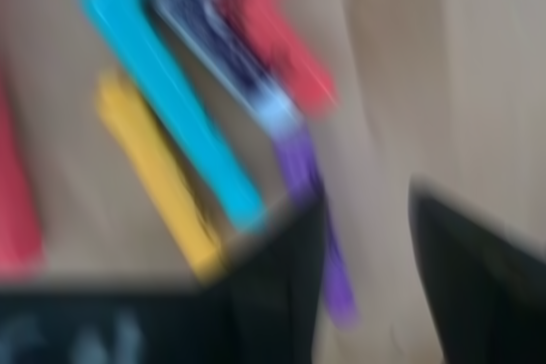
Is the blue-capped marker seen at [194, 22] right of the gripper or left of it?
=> left
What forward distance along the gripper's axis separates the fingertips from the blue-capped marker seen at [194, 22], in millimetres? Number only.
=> 46
